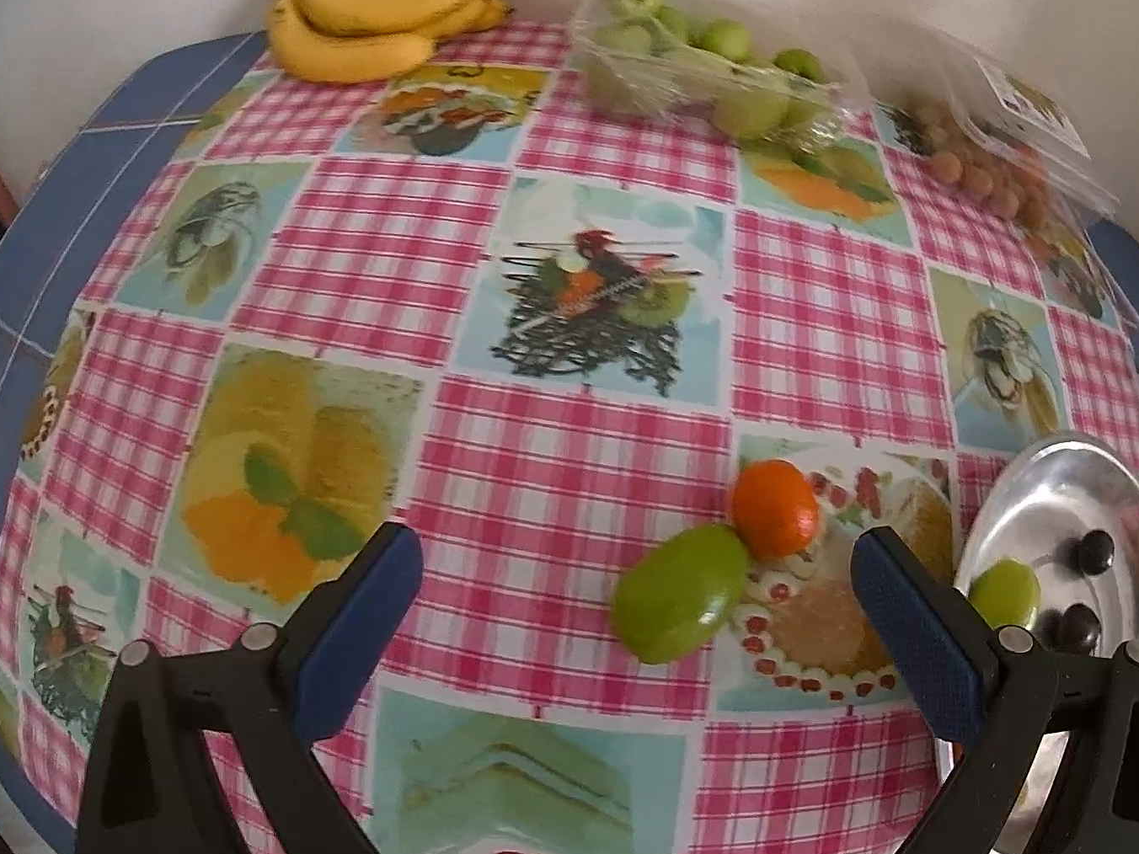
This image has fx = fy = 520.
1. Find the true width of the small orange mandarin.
0.031m.
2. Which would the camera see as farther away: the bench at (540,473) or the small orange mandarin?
The bench.
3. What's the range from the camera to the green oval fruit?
0.151m.
